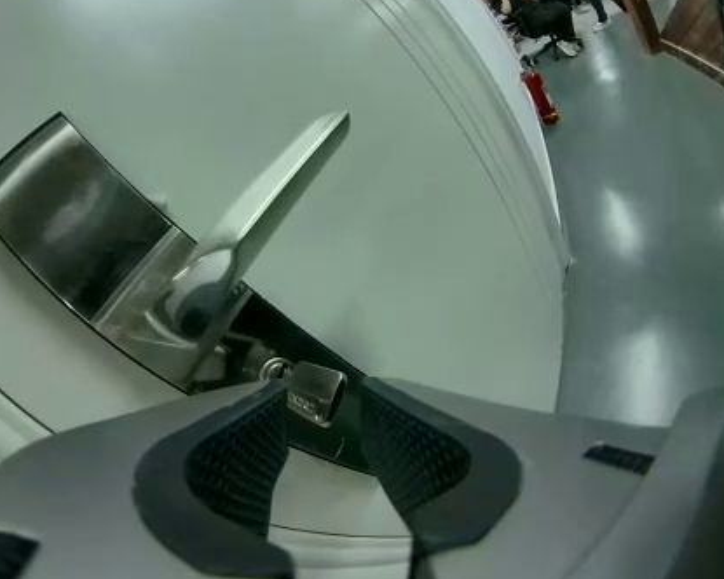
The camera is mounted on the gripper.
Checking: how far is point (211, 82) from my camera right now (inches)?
Roughly 5.3 in from the viewpoint.

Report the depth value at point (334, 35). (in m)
0.222 m, roughly.

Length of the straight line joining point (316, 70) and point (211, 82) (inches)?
Best guess: 4.5 in.

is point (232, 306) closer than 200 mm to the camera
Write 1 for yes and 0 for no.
1

